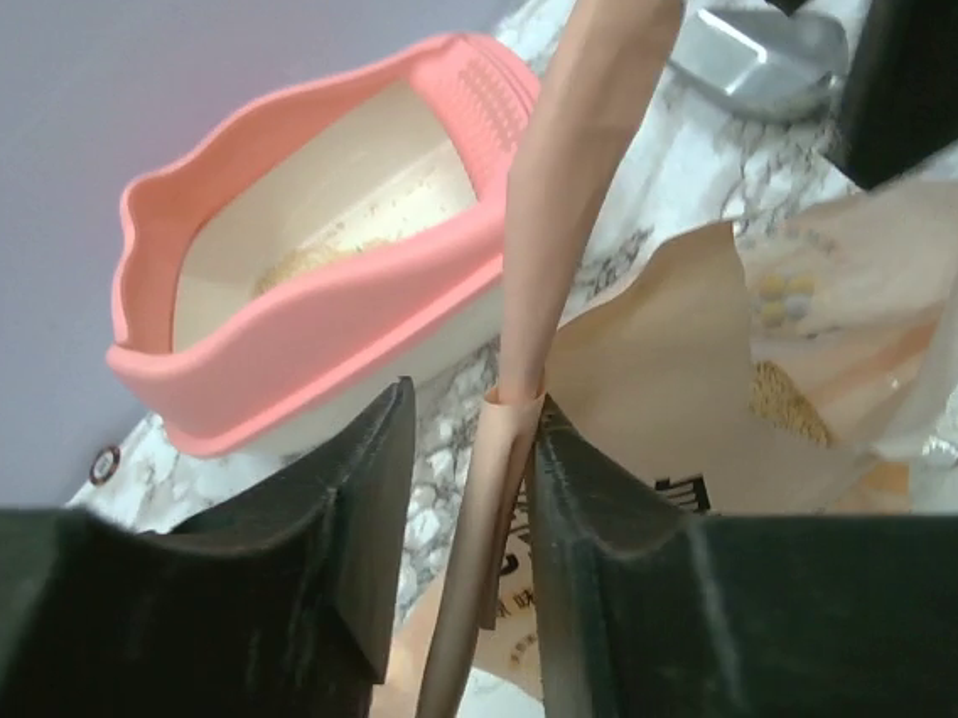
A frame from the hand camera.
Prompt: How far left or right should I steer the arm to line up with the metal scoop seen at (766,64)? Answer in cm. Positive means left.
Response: -20.7

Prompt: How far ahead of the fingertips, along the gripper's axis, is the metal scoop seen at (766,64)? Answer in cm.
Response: 37.5

